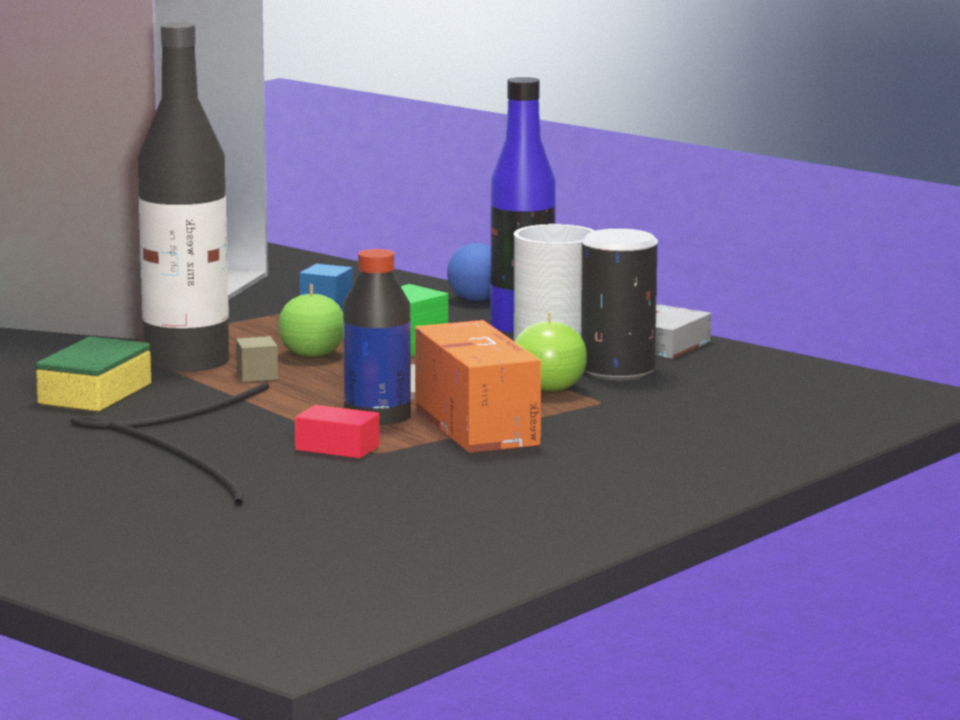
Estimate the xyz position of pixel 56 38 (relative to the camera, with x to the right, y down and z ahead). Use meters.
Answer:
(-0.380, -0.289, 2.647)

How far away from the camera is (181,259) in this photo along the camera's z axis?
256.8 cm

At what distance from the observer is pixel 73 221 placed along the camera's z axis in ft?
8.822

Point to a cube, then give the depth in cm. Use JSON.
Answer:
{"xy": [327, 282], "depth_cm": 278.0}

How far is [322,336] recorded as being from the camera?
2.612 metres

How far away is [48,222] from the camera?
2.697m

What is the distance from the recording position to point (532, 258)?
258.9cm

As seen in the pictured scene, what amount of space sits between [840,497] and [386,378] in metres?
0.387

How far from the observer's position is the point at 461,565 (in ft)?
6.914

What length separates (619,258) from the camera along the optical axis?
99.89 inches

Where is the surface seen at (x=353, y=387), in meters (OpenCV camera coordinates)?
(-0.105, 0.023, 2.438)

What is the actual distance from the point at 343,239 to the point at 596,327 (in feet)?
14.273

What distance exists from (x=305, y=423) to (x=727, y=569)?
2399mm

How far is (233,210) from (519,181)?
365 millimetres

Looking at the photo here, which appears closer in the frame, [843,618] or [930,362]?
[843,618]

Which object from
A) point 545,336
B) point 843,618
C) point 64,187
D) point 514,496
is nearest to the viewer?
point 514,496

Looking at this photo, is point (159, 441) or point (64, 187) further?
point (64, 187)

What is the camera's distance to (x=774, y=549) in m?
4.778
